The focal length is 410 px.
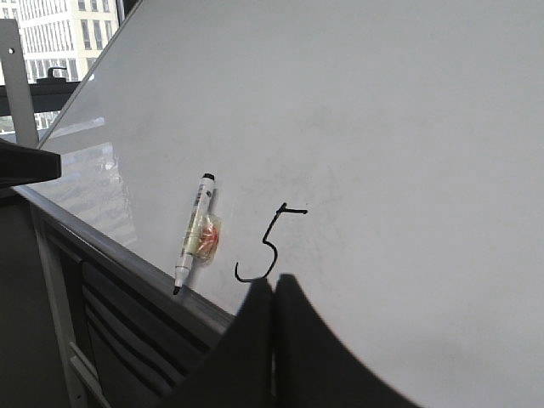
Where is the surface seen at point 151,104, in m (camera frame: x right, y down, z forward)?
(-0.191, -0.139, 0.647)

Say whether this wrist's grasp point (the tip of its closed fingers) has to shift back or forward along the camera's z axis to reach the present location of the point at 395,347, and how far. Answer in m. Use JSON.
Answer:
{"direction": "forward", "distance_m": 0.162}

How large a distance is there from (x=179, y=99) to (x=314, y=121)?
0.860 ft

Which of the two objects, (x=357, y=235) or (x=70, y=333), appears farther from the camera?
(x=70, y=333)

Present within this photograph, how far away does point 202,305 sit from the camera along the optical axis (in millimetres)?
390

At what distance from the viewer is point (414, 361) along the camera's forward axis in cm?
26.9

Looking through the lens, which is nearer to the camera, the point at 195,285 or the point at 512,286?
the point at 512,286

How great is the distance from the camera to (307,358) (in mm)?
74

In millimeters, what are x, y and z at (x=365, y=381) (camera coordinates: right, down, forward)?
(14, 30, 67)

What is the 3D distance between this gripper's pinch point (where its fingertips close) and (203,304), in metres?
0.29

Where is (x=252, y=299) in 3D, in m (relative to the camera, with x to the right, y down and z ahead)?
(-0.005, 0.024, 0.097)

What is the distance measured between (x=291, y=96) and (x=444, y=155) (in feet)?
0.64

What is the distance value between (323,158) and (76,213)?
1.366 ft

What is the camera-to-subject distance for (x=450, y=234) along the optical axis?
29.3 centimetres

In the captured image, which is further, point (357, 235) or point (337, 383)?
point (357, 235)

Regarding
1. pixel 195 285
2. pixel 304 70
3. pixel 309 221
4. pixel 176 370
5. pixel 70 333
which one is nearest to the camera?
pixel 309 221

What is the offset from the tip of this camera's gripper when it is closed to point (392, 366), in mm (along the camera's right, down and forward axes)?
(76, 81, 157)

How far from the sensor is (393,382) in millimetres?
270

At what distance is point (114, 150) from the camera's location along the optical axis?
648 millimetres

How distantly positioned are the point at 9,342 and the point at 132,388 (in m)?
0.44

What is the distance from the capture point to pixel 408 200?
1.059ft

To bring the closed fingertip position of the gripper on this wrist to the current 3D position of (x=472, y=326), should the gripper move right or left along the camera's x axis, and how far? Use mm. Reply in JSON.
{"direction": "right", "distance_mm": 121}

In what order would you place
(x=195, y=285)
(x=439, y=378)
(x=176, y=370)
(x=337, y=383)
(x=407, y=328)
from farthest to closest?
(x=176, y=370)
(x=195, y=285)
(x=407, y=328)
(x=439, y=378)
(x=337, y=383)

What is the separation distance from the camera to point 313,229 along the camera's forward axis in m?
0.36

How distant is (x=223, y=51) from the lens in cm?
59.4

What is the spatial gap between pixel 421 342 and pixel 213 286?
198 millimetres

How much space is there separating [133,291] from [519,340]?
0.47 metres
